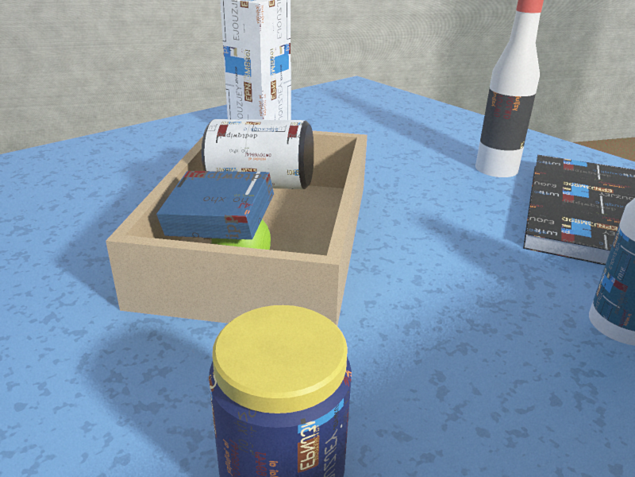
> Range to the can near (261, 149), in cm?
57.5 cm.
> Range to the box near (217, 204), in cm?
50.8 cm.
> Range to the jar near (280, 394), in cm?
28.7 cm.
